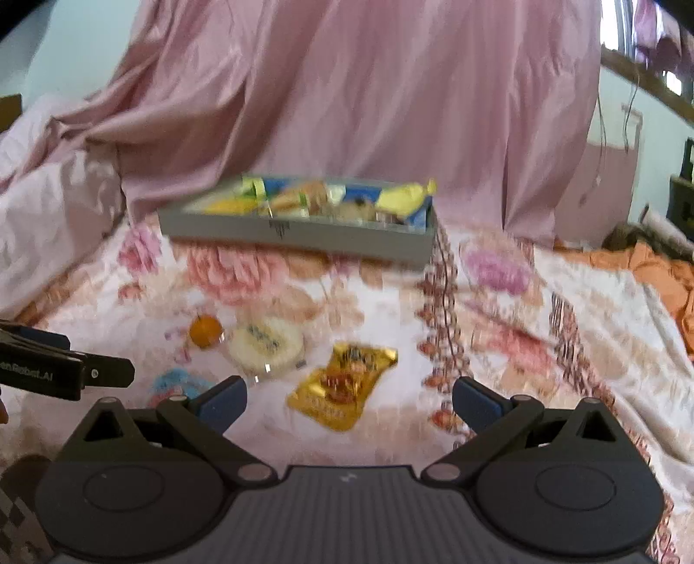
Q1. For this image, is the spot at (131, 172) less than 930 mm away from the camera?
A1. yes

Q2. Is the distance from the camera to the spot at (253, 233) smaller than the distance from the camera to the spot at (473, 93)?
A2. yes

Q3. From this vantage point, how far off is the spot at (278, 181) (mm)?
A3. The spot at (278, 181) sits about 553 mm away.

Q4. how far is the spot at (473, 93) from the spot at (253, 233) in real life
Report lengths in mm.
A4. Somewhere around 520 mm.

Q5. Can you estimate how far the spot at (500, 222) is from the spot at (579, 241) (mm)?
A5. Roughly 318 mm.

